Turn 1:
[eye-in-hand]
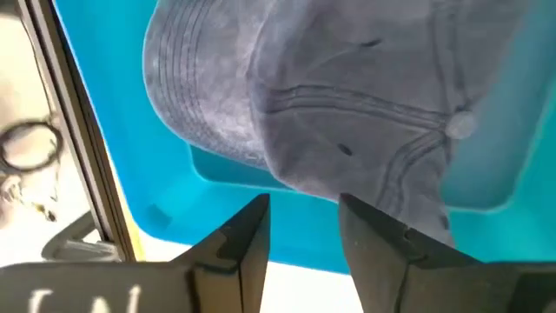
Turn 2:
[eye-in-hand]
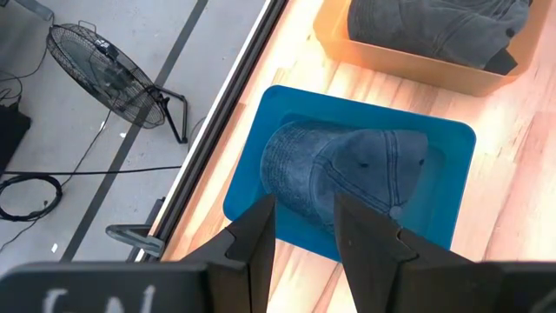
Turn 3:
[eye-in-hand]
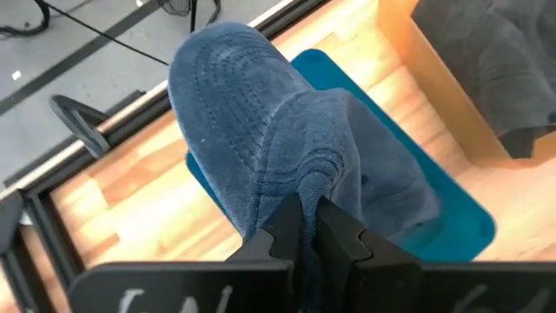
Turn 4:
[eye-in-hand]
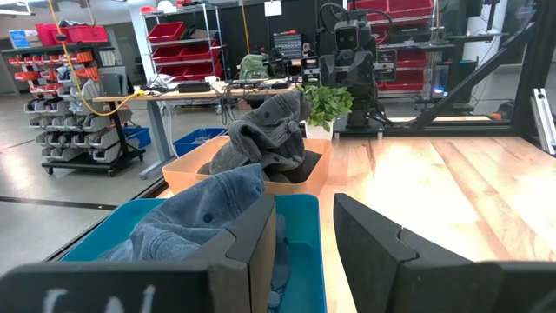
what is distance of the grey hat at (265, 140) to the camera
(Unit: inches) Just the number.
14.8
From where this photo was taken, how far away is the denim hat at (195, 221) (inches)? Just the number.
11.3
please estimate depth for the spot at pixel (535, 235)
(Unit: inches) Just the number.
13.6
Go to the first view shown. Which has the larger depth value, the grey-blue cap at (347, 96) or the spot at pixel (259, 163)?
spot at pixel (259, 163)
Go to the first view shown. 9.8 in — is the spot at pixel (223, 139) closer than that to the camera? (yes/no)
Yes.
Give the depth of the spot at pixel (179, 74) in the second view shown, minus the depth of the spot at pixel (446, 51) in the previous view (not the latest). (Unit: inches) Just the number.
51.3
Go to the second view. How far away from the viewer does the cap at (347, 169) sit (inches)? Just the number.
11.5
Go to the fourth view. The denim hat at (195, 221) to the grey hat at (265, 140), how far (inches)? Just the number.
5.6
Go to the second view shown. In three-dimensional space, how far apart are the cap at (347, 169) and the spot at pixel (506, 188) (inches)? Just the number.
8.3
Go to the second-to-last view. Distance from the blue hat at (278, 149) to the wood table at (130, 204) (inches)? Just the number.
12.1
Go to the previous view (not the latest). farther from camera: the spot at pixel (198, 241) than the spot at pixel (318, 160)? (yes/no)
Yes.
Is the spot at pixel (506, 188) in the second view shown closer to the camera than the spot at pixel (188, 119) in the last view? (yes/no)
Yes.
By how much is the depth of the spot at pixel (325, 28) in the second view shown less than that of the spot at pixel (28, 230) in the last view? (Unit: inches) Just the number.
65.2
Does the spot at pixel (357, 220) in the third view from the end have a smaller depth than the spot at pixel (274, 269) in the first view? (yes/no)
Yes.
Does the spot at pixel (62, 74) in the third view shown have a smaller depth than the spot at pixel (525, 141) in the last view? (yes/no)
No.
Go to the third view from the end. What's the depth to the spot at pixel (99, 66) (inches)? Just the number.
47.6
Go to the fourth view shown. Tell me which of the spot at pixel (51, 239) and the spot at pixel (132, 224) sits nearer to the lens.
spot at pixel (132, 224)
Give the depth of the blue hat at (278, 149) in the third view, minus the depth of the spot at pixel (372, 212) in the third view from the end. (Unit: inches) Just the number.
1.4
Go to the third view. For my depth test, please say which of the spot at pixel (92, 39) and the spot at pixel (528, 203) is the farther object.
spot at pixel (92, 39)
